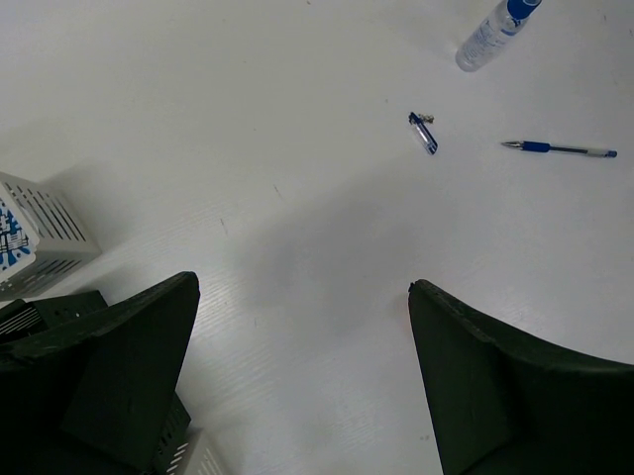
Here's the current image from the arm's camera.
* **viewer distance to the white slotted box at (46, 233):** 297 millimeters.
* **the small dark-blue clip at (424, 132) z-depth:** 418 millimeters.
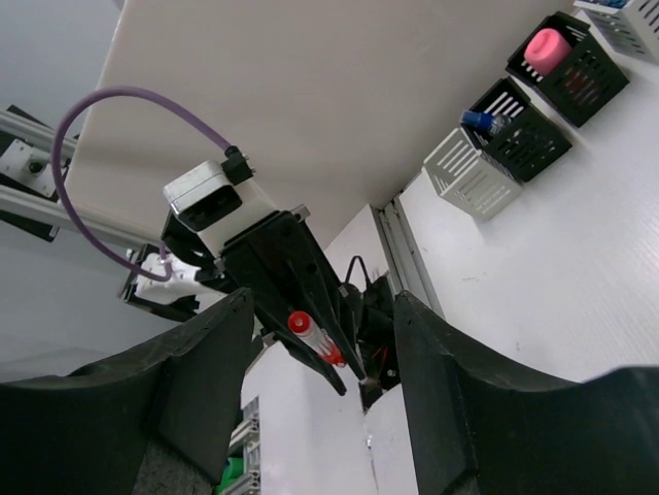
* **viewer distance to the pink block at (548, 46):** 465 millimeters.
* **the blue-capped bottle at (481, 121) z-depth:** 546 millimeters.
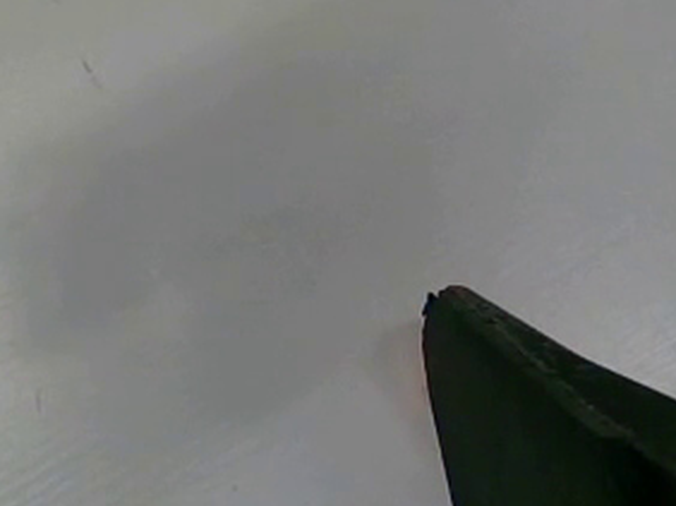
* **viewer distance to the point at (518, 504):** 110 millimeters.
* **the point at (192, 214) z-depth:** 384 millimeters.
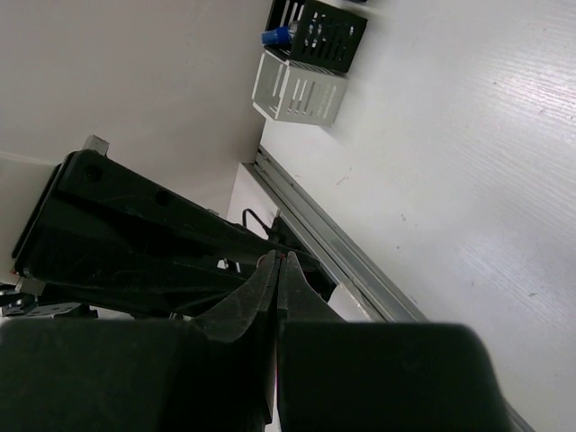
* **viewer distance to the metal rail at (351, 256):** 537 millimeters.
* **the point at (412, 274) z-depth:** 443 millimeters.
